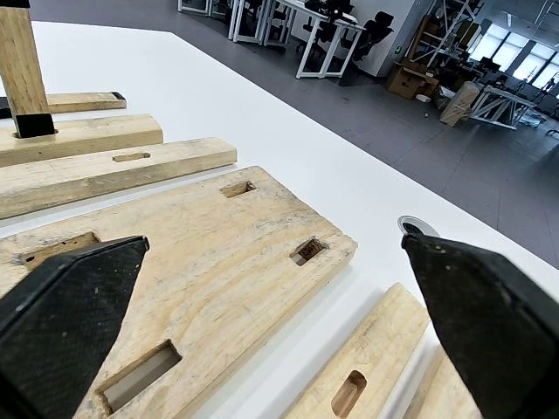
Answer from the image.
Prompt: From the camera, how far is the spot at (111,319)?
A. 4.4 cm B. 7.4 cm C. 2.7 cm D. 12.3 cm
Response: B.

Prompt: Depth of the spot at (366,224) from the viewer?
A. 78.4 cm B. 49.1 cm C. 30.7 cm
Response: C.

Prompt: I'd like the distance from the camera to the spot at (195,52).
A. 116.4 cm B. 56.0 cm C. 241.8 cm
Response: B.

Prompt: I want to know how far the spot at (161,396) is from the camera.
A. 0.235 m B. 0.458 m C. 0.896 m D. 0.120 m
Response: D.

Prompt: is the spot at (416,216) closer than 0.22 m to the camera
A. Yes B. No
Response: B.

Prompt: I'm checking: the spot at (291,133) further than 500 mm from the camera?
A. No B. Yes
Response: A.

